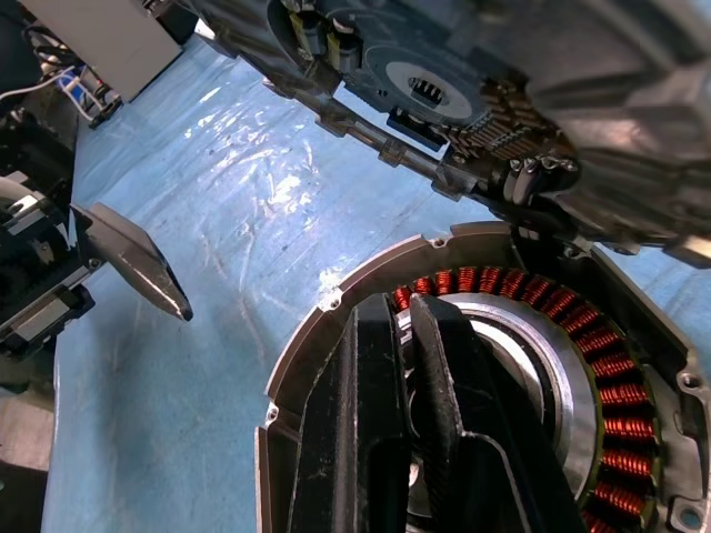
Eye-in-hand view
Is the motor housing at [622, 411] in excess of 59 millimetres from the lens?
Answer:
Yes
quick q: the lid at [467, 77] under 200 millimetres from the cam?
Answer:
Yes
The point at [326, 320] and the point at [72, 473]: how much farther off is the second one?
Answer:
73 millimetres
